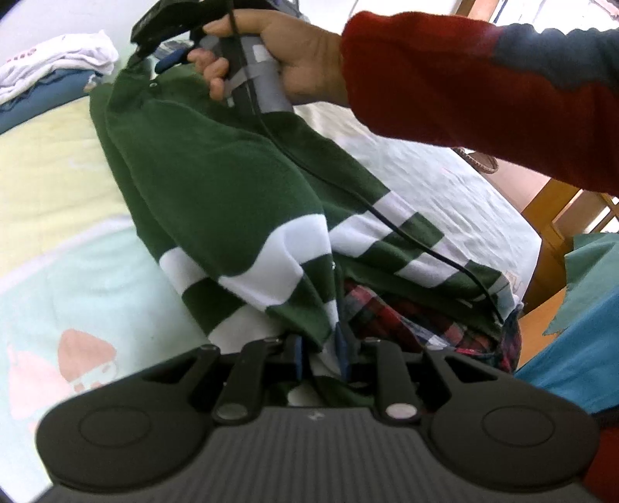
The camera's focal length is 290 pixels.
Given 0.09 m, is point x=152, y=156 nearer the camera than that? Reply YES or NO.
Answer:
NO
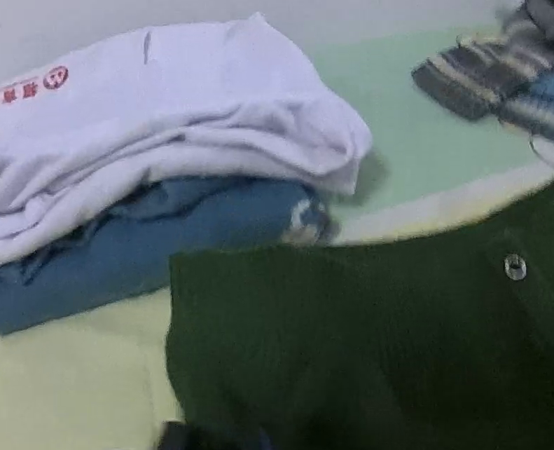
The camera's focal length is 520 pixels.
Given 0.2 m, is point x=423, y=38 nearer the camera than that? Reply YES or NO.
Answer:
NO
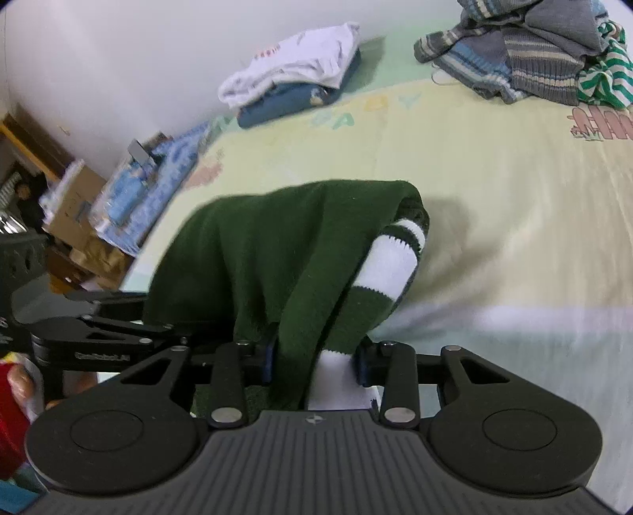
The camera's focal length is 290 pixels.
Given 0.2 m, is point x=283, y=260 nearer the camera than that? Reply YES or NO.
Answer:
YES
